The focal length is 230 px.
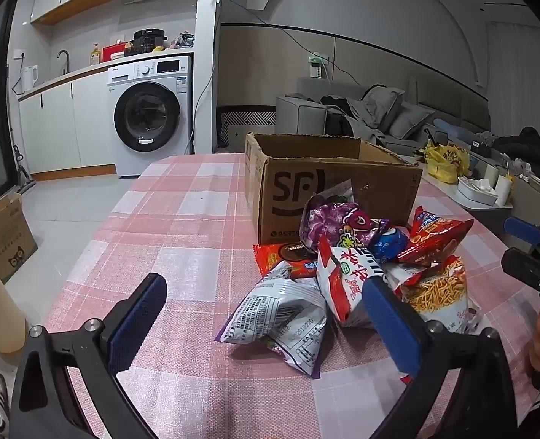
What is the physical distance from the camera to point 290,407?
0.534 ft

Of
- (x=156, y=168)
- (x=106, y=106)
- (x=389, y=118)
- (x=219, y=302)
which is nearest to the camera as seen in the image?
(x=219, y=302)

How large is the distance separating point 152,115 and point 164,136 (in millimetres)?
237

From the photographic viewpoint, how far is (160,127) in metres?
1.795

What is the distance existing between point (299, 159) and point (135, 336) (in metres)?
0.267

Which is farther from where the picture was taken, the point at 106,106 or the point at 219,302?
the point at 106,106

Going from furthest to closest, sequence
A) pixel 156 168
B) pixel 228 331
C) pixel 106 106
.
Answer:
pixel 106 106, pixel 156 168, pixel 228 331

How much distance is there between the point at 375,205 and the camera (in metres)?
0.346

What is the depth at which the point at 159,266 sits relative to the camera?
0.305 metres

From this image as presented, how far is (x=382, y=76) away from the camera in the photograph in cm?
226.6

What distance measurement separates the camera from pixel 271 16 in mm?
1767

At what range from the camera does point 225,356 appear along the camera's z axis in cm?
20.8

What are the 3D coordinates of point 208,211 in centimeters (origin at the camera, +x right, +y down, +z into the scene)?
(-11.9, -1.5, 44.5)

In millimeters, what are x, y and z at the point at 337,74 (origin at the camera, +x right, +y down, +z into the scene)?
(788, -1649, 2217)

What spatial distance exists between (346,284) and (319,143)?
340mm

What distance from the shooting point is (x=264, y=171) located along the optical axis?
0.977ft

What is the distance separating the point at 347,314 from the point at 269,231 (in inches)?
6.87

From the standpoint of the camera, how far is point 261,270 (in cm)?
31.0

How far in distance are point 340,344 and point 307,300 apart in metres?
0.076

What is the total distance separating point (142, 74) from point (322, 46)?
6.167 feet

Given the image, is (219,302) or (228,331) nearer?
(228,331)

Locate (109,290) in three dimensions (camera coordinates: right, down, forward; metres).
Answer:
(-0.215, 0.099, 0.249)

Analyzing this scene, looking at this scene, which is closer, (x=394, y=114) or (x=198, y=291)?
(x=198, y=291)
